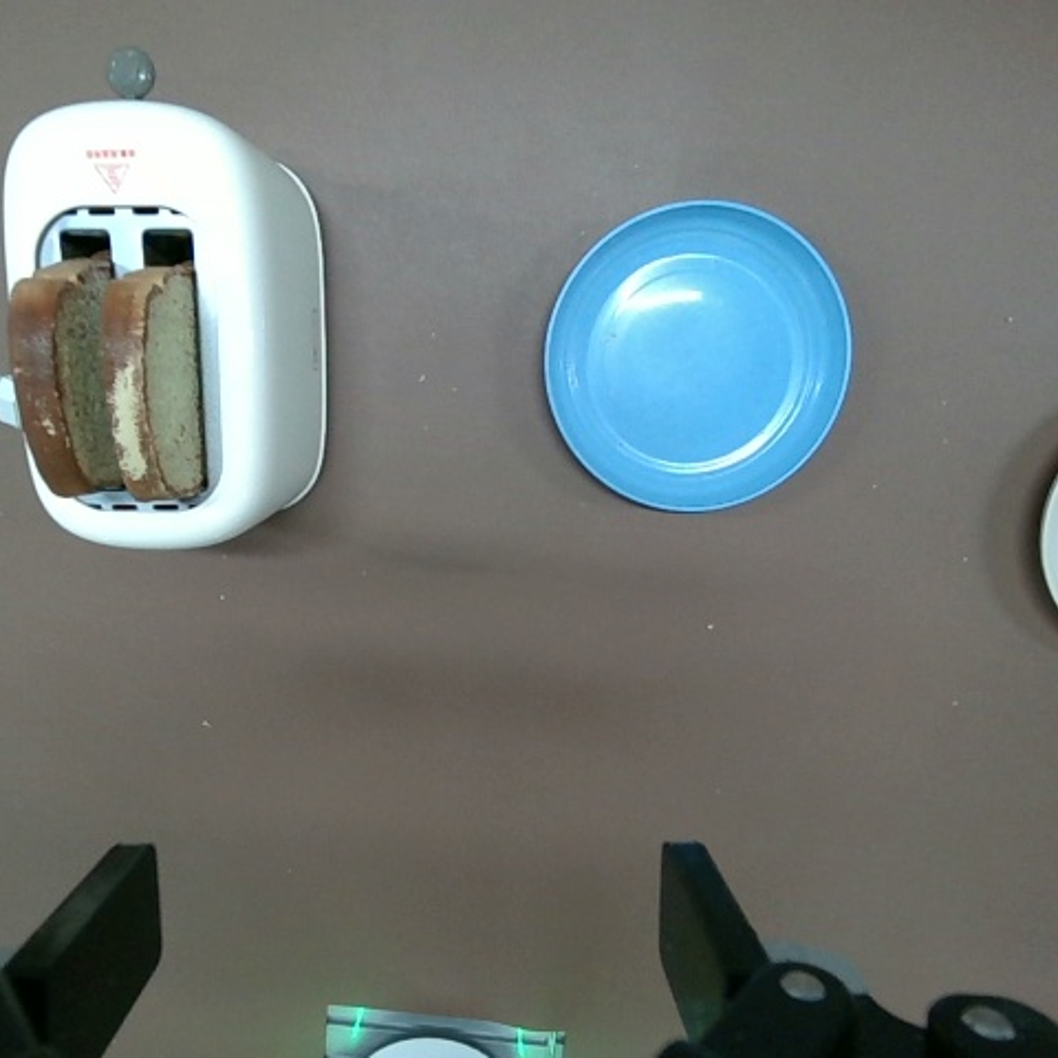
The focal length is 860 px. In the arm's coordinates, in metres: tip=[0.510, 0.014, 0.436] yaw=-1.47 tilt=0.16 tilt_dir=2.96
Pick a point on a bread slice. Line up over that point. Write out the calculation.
Bread slice: pixel (146, 318)
Going straight down, the gripper lands at: (478, 476)
Offset right in the picture: about -0.136 m
Offset up in the picture: about 0.106 m
Picture right, in the arm's axes = (cos(yaw), sin(yaw)) = (cos(-1.47), sin(-1.47)) = (0.101, -0.995)
Picture up, in the arm's axes = (-sin(yaw), cos(yaw)) = (0.995, 0.101)
Move = offset right * picture right + offset up * picture up = -0.136 * (0.101, -0.995) + 0.106 * (0.995, 0.101) = (0.092, 0.146) m
Goal = tip + move = (0.510, 0.014) + (0.092, 0.146) = (0.602, 0.160) m
Length of the move = sqrt(0.092^2 + 0.146^2) = 0.173 m
Lined up before moving (within 0.02 m)? 0.173 >= 0.02, so no
